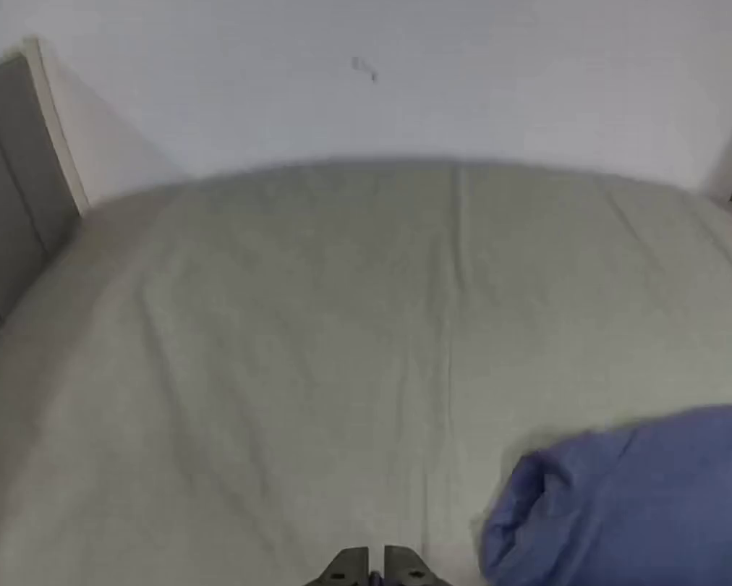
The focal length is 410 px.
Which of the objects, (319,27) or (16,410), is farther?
(319,27)

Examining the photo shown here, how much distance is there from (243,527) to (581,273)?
45.6cm

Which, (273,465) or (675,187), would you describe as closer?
(273,465)

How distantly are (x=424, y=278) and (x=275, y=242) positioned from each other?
0.202m

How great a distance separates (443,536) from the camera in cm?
23.1

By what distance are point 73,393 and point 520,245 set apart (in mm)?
544

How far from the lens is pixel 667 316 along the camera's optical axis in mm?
404

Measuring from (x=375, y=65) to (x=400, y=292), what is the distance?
464mm

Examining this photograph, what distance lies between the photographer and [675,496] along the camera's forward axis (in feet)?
0.747

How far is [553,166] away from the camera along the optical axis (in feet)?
2.512

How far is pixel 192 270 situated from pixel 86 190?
0.493 m

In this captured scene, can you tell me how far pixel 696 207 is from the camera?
68.9cm

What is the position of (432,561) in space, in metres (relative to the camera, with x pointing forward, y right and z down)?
(0.218, 0.043, 0.167)

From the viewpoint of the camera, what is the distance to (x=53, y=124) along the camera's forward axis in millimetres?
621

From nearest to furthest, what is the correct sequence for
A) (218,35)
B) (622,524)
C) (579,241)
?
1. (622,524)
2. (579,241)
3. (218,35)

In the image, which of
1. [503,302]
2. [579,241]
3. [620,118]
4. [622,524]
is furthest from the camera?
[620,118]

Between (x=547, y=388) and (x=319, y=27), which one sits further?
(x=319, y=27)

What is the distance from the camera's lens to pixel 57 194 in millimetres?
632

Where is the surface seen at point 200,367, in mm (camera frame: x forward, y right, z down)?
(360, -154, 65)

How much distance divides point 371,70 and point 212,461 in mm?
660

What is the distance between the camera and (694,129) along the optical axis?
0.691 m

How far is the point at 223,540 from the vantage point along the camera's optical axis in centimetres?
23.2

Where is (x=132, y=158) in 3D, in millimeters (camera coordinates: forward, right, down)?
(723, -457, -289)
